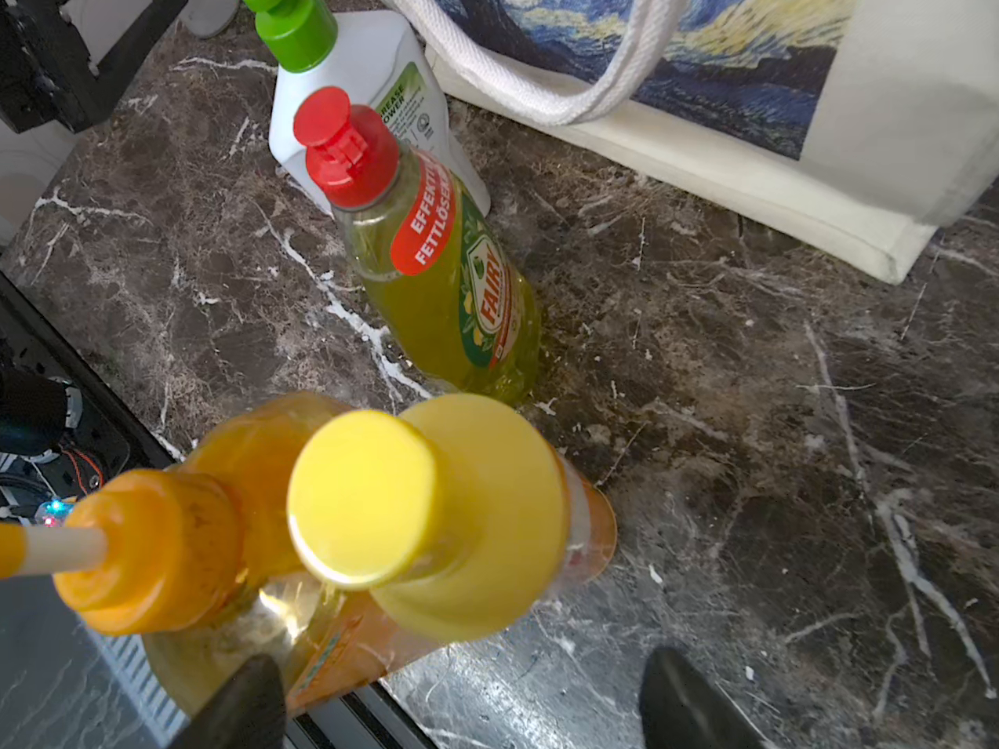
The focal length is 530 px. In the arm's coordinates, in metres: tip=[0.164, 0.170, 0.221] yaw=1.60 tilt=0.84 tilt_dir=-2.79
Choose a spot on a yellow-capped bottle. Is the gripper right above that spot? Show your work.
Yellow-capped bottle: pixel (428, 516)
Going straight down, the gripper lands at: (595, 605)
Offset right in the image ≈ 0.002 m
Offset up in the image ≈ 0.025 m
Image right, in the arm's axes = (cos(yaw), sin(yaw)) = (cos(1.60), sin(1.60)) = (-0.029, 1.000)
Image up, in the arm's axes = (-sin(yaw), cos(yaw)) = (-1.000, -0.029)
Move = offset right · image right + offset up · image up = 0.002 · (-0.029, 1.000) + 0.025 · (-1.000, -0.029) = (-0.025, 0.001) m
Goal = tip + move = (0.164, 0.170) + (-0.025, 0.001) = (0.139, 0.171) m
Distance to move = √((-0.025)² + 0.001²) = 0.025 m
Lined up (within 0.02 m)? 0.025 ≥ 0.02, so no
